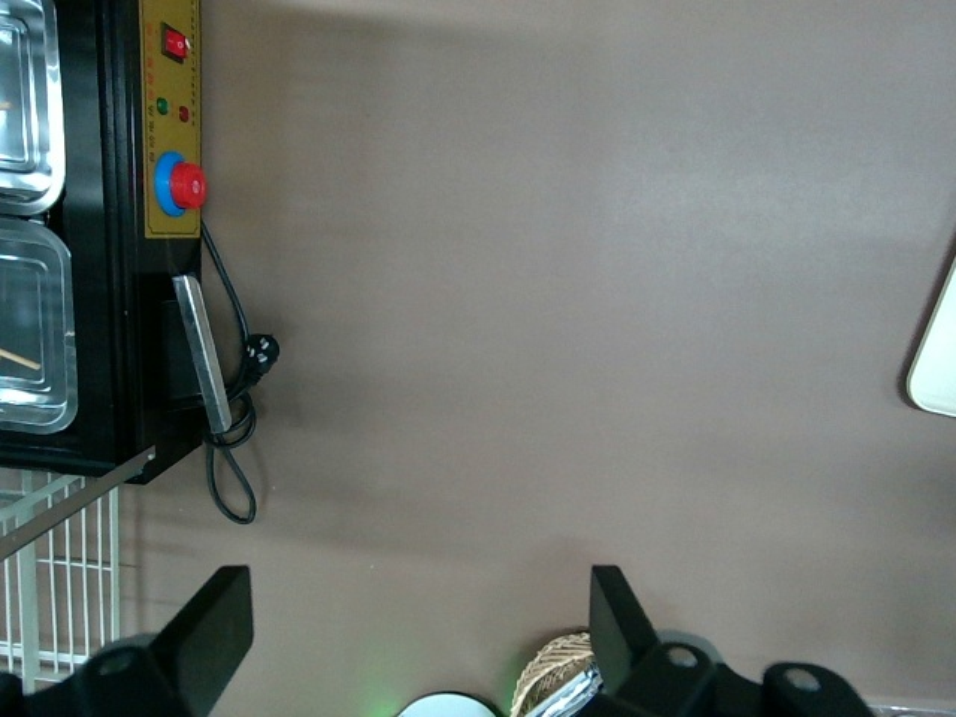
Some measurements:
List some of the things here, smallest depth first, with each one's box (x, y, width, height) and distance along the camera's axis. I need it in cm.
1. black machine: [0, 0, 206, 482]; 45.3 cm
2. clear plastic container: [0, 218, 78, 217]; 47.7 cm
3. wicker basket: [511, 632, 84, 85]; 64.6 cm
4. white wire basket: [0, 469, 120, 224]; 69.6 cm

